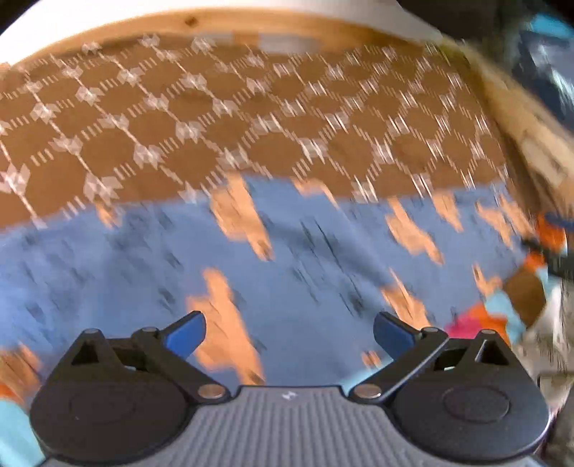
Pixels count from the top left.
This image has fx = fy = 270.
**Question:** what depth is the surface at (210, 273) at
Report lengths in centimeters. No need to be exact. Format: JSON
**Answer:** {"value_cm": 21}

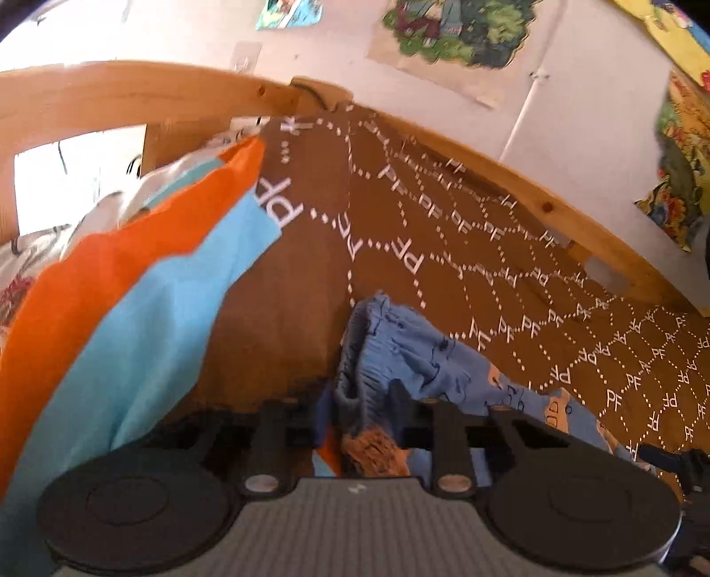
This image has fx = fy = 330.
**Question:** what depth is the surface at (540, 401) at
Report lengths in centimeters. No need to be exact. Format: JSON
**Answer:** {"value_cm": 28}

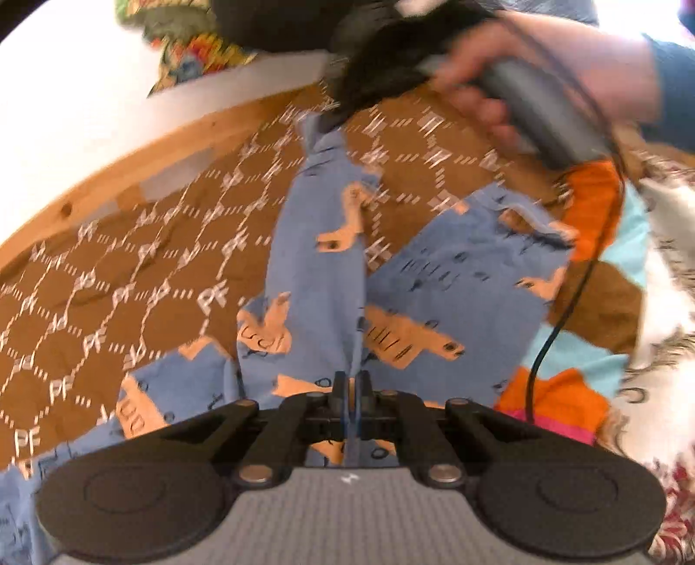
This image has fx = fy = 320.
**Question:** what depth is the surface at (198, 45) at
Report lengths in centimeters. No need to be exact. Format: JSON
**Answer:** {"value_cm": 40}

